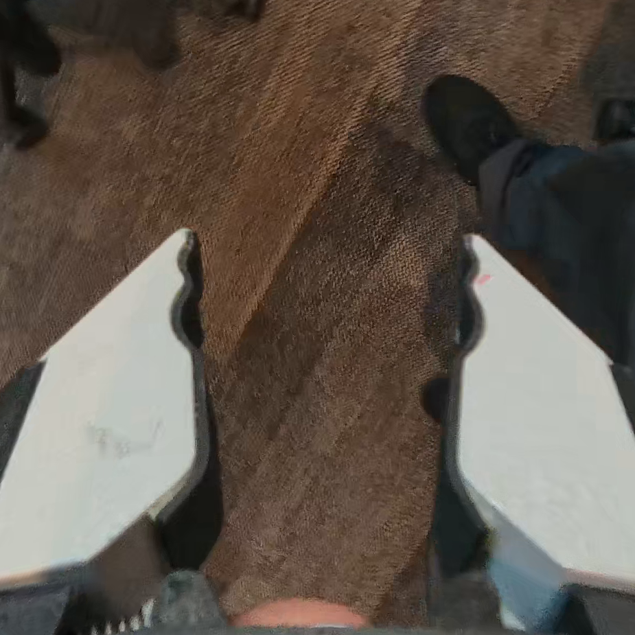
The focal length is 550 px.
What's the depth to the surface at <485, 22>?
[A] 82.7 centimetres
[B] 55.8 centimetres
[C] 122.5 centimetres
A
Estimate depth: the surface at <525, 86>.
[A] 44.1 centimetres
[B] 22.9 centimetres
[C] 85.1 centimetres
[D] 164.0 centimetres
C
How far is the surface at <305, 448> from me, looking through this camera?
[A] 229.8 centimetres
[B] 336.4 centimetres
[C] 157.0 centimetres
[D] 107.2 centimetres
D
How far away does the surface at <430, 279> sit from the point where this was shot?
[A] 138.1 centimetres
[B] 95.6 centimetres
B
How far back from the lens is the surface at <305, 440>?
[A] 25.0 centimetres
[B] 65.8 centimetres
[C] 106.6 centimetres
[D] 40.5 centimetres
C
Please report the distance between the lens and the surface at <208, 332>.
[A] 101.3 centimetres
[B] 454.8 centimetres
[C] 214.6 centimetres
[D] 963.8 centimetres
A
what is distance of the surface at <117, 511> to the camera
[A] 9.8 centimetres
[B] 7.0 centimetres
B
